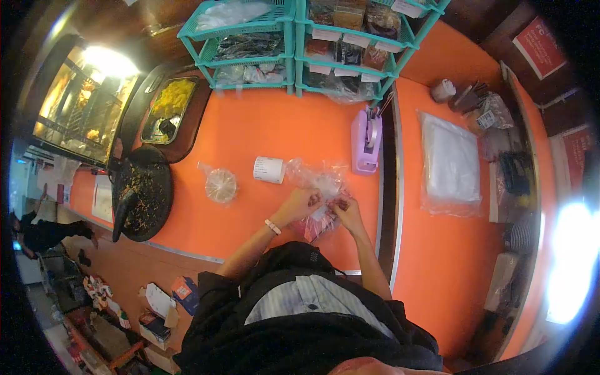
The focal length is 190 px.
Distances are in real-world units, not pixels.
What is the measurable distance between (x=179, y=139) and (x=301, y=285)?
0.60 m

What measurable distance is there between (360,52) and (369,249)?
56.9 centimetres

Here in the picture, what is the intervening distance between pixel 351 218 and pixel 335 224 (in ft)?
0.29

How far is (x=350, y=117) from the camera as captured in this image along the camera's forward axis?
62.3cm

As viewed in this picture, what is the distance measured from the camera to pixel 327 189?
0.50 metres

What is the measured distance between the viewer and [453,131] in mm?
507

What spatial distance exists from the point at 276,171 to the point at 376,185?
0.33 metres

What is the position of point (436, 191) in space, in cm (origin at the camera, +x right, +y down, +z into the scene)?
(40.8, -0.9, 49.0)

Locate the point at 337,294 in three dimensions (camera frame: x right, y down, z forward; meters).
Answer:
(0.052, 0.151, 0.258)

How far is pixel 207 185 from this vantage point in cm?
47.5

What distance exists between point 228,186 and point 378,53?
1.962 feet

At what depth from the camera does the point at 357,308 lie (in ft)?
0.76

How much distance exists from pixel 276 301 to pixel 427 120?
656 millimetres

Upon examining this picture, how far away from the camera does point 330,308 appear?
230 mm

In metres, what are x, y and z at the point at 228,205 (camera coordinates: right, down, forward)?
(-0.255, 0.038, 0.622)

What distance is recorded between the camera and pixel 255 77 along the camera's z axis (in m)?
0.54

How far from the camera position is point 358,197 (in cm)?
60.9

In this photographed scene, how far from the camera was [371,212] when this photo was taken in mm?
601
